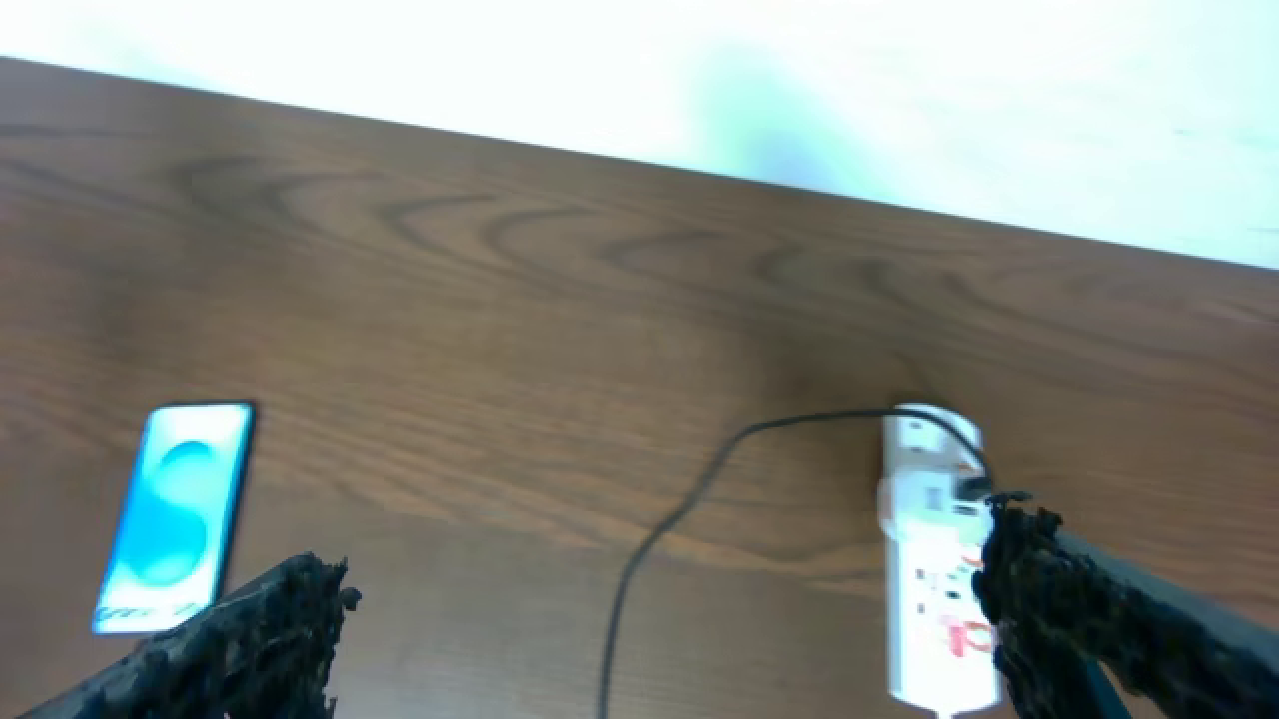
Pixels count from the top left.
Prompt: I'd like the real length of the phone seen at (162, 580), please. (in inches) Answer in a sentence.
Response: The object referred to as the phone seen at (162, 580) is roughly 6.1 inches long.

